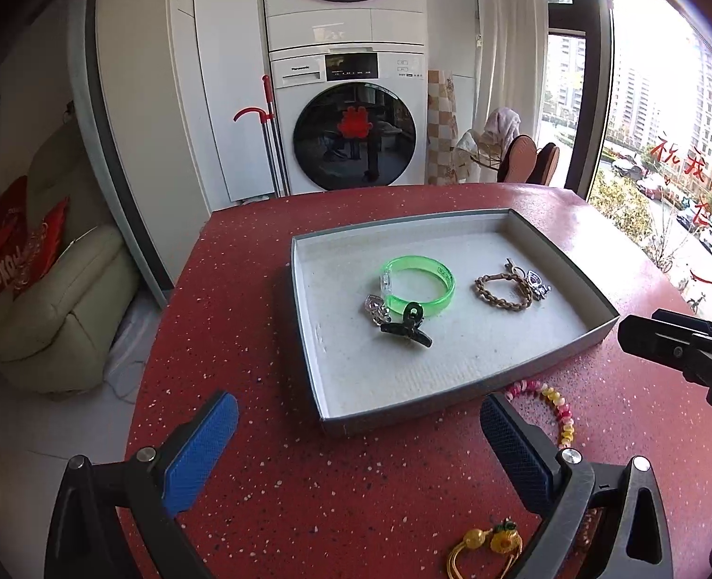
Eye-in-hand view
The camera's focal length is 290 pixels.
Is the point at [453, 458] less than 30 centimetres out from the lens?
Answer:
Yes
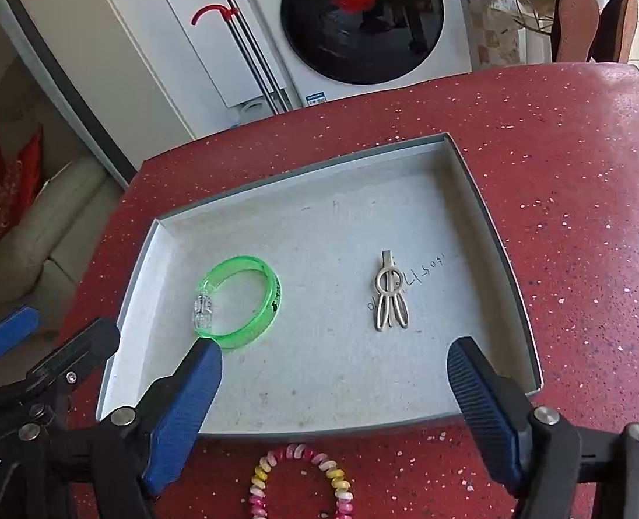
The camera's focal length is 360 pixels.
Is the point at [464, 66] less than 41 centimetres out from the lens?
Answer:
No
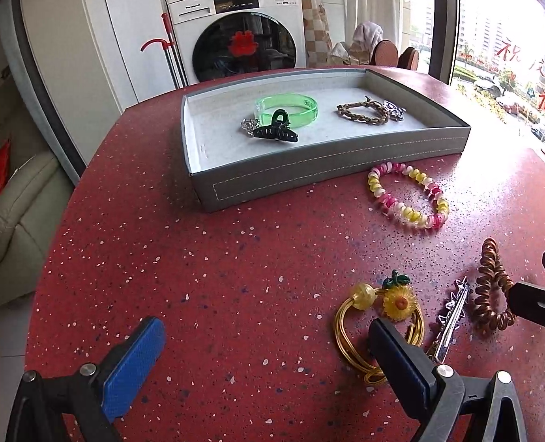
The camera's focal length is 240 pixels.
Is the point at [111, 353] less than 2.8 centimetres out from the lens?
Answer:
No
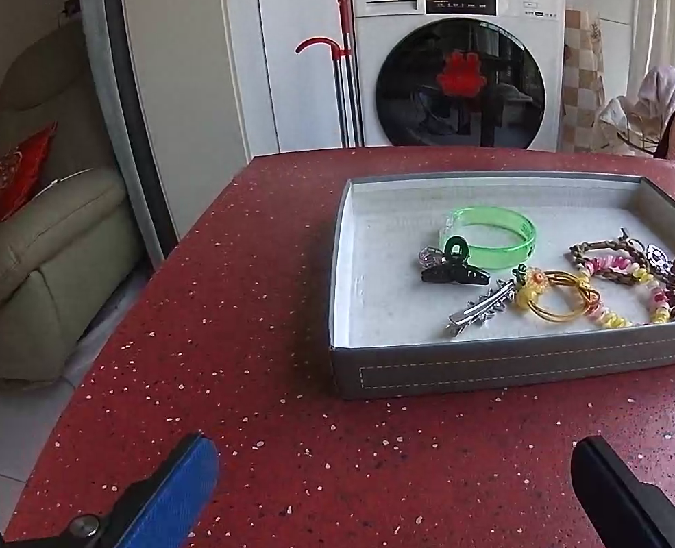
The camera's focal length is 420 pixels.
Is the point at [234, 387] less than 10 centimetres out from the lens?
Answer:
No
